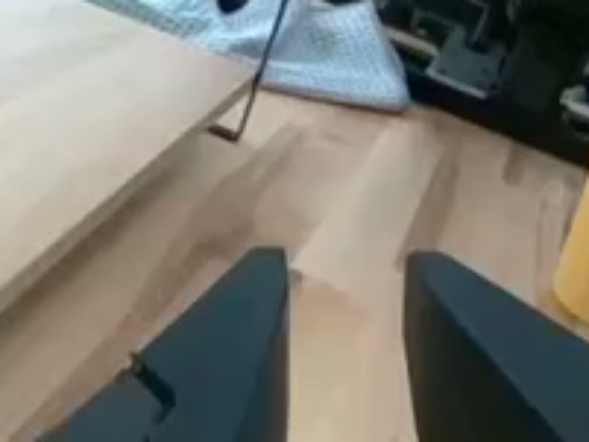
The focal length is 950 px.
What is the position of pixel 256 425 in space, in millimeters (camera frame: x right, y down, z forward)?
(-3, 15, 71)

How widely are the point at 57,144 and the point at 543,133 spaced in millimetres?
387

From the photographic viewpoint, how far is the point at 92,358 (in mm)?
307

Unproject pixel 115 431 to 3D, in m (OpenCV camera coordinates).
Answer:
(-0.012, 0.014, 0.066)

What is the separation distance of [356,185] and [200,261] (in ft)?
0.366

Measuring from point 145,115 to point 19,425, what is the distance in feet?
0.619

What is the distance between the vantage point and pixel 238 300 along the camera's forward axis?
0.296 ft

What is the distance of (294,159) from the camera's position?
457 mm

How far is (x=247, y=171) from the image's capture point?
0.439 m

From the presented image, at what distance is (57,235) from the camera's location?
345 millimetres

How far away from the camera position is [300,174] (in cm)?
44.8

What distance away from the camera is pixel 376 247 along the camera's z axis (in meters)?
0.409

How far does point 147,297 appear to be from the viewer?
339 millimetres

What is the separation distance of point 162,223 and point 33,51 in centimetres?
13.9

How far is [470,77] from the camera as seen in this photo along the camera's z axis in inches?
26.65

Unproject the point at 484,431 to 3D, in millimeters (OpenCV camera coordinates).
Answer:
(15, 17, 80)
